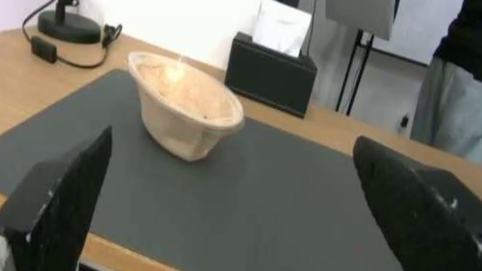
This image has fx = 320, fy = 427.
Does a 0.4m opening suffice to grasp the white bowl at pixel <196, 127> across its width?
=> Yes
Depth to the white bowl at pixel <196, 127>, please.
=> About 38.1cm
